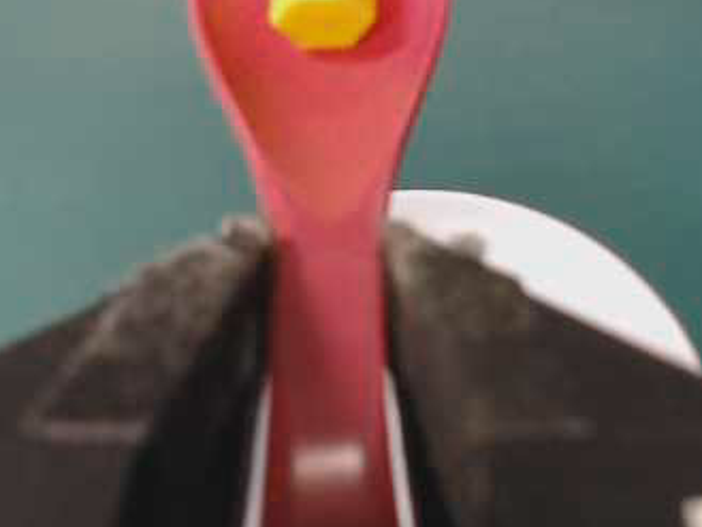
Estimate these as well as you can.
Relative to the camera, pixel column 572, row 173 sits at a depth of 47.6 cm.
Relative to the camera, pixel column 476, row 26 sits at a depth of 51.5 cm.
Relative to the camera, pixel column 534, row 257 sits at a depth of 39.3 cm.
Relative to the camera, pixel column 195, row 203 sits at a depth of 47.9 cm.
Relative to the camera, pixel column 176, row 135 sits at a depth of 49.6 cm.
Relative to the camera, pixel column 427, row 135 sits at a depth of 48.8 cm.
